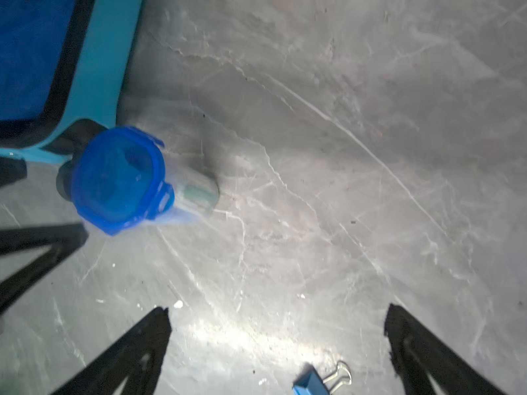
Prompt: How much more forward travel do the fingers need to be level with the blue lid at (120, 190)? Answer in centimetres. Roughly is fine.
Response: 11

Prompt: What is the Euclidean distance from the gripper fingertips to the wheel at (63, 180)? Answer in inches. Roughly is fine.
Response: 14

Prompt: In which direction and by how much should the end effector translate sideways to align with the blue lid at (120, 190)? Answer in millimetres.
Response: left 134

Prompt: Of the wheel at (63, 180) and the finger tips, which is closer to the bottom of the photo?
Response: the finger tips

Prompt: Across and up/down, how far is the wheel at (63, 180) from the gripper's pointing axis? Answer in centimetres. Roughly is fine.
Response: left 29 and down 4

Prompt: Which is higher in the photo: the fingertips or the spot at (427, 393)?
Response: the fingertips

